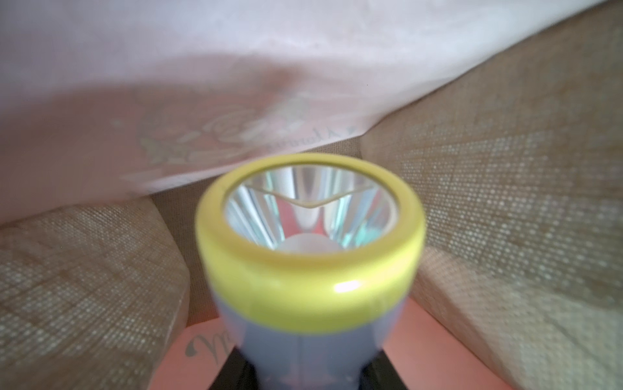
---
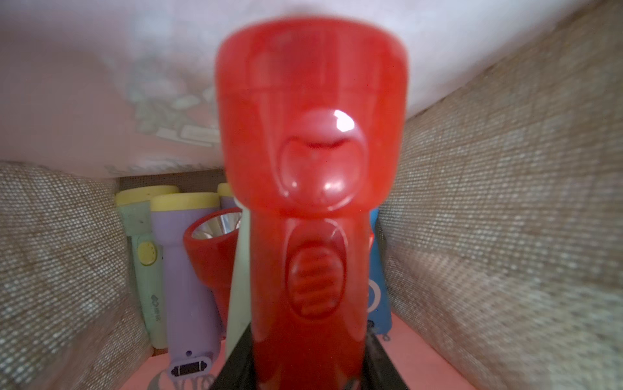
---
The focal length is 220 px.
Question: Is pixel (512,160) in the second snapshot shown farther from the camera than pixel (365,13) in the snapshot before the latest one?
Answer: yes

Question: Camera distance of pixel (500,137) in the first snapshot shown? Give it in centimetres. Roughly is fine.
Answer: 7

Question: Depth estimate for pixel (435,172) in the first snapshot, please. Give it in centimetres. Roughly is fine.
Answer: 10

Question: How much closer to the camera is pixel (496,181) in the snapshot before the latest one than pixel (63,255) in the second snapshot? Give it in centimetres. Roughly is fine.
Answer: 4

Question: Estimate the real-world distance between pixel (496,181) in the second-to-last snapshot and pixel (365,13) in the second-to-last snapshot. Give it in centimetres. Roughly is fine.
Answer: 7

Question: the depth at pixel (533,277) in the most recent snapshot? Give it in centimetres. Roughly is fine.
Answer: 8

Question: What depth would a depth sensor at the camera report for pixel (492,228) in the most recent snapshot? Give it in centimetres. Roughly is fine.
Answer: 9

